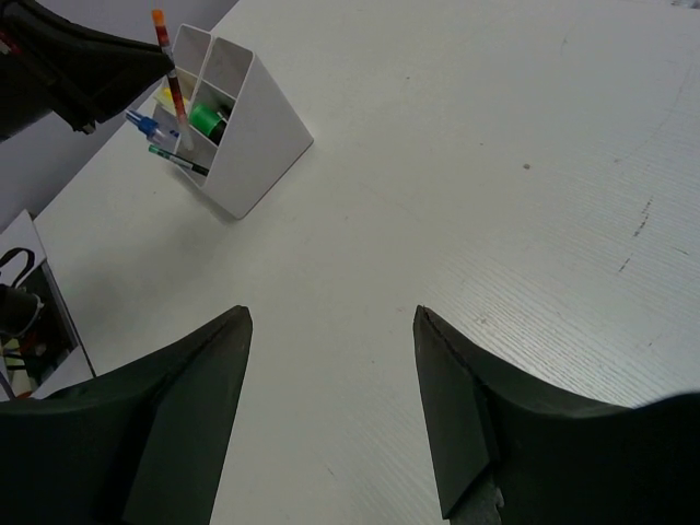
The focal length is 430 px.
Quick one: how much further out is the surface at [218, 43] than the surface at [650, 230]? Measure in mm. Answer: 162 mm
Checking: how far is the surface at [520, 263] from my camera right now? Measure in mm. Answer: 366 mm
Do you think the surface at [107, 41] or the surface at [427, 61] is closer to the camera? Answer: the surface at [107, 41]
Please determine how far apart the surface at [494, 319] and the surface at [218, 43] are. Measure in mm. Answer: 435 mm
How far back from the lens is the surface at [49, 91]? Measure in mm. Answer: 353 mm
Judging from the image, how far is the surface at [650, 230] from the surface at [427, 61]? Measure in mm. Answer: 328 mm
